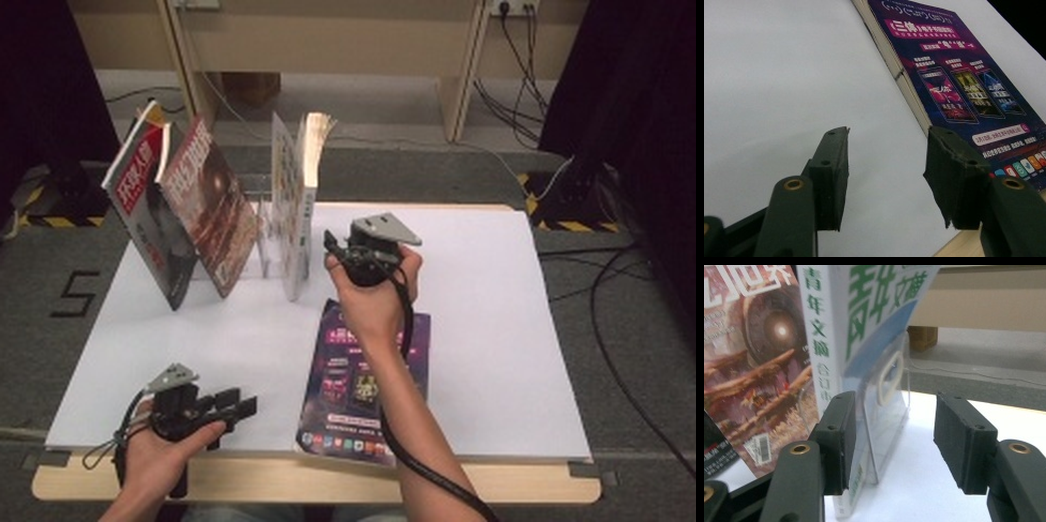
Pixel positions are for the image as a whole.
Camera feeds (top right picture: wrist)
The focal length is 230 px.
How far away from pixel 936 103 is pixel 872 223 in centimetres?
11.9

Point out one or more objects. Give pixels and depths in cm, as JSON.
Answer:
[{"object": "purple magazine", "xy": [964, 91], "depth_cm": 23.6}]

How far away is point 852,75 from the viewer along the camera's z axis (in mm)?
190

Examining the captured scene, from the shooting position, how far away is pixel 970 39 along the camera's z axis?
0.319m

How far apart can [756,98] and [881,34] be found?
134mm

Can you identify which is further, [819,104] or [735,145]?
[819,104]

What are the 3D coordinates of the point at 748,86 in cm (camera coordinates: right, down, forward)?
(-7.9, -2.6, 14.2)

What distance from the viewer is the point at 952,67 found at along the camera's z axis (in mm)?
252

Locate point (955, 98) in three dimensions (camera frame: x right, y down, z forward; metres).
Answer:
(0.076, -0.028, 0.221)

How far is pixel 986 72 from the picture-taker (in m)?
0.284

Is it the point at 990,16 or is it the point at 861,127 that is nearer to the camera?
the point at 861,127

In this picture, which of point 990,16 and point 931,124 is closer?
point 931,124

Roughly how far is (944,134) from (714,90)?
0.422 feet

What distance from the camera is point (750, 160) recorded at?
0.120 m

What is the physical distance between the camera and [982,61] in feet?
0.977

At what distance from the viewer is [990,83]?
27.1 cm

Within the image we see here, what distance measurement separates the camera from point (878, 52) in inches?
8.82

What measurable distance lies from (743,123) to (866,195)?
3.22 inches
